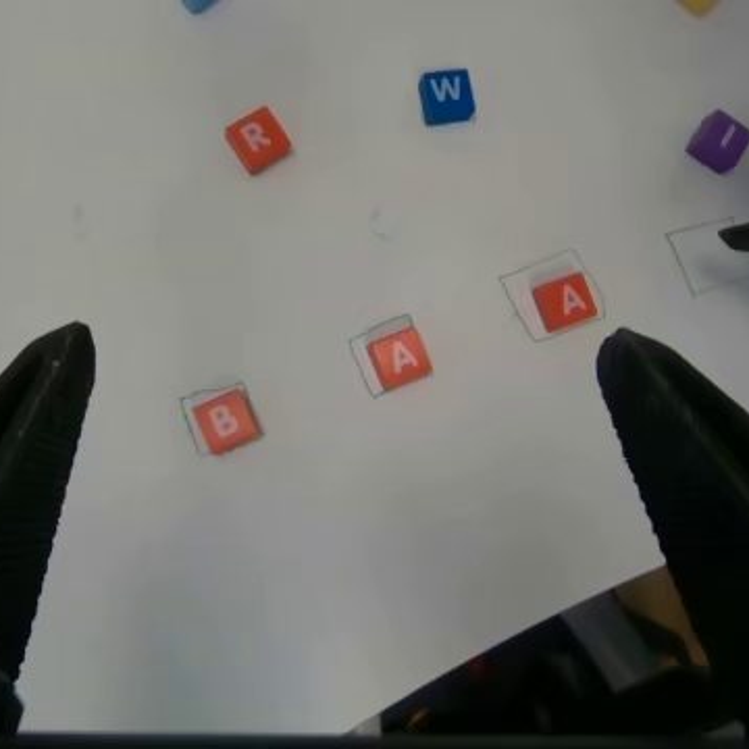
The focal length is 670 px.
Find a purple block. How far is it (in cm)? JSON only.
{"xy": [720, 142], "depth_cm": 44.4}
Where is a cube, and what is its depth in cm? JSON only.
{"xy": [400, 360], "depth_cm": 40.9}
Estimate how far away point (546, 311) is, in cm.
43.3
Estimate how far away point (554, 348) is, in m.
0.43
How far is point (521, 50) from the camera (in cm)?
45.5
